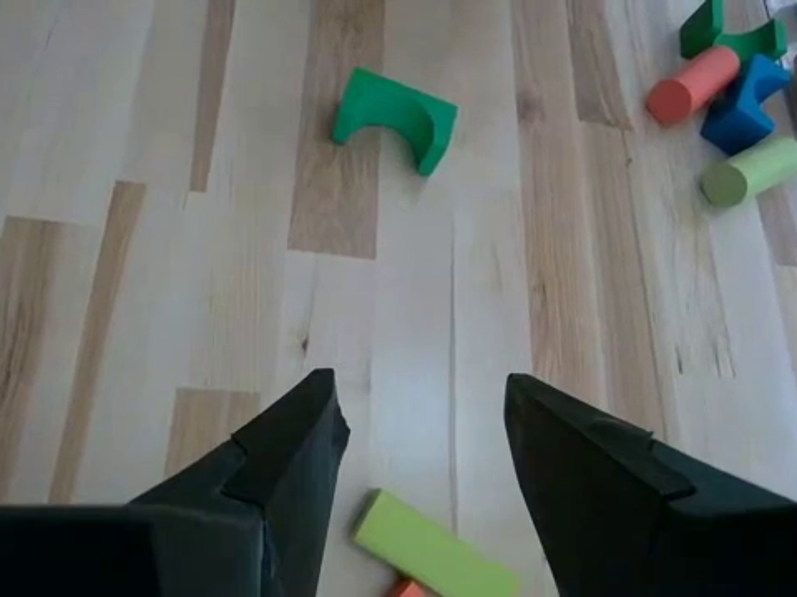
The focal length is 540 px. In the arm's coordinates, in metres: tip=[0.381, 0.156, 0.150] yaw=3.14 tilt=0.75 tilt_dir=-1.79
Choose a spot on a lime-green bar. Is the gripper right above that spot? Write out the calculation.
Lime-green bar: at (767, 165)
Spot straight below the gripper: (335, 460)
Gap right in the picture ≈ 0.264 m
Gap up in the picture ≈ 0.180 m
Picture right, in the arm's axes = (cos(yaw), sin(yaw)) = (cos(3.14), sin(3.14)) = (-1.000, 0.002)
Picture up, in the arm's axes = (-sin(yaw), cos(yaw)) = (-0.002, -1.000)
Move = gap right · picture right + gap up · picture up = 0.264 · (-1.000, 0.002) + 0.180 · (-0.002, -1.000) = (-0.264, -0.179) m
Target = tip + move = (0.381, 0.156) + (-0.264, -0.179) = (0.117, -0.023) m
Distance to move = √((-0.264)² + (-0.179)²) = 0.319 m
Lined up (within 0.02 m)? 0.319 ≥ 0.02, so no
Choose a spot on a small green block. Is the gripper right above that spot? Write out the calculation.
Small green block: at (384, 101)
Spot straight below the gripper: (335, 460)
Gap right in the picture ≈ 0.017 m
Gap up in the picture ≈ 0.184 m
Picture right, in the arm's axes = (cos(yaw), sin(yaw)) = (cos(3.14), sin(3.14)) = (-1.000, 0.002)
Picture up, in the arm's axes = (-sin(yaw), cos(yaw)) = (-0.002, -1.000)
Move = gap right · picture right + gap up · picture up = 0.017 · (-1.000, 0.002) + 0.184 · (-0.002, -1.000) = (-0.017, -0.184) m
Target = tip + move = (0.381, 0.156) + (-0.017, -0.184) = (0.364, -0.028) m
Distance to move = √((-0.017)² + (-0.184)²) = 0.185 m
Lined up (within 0.02 m)? 0.185 ≥ 0.02, so no
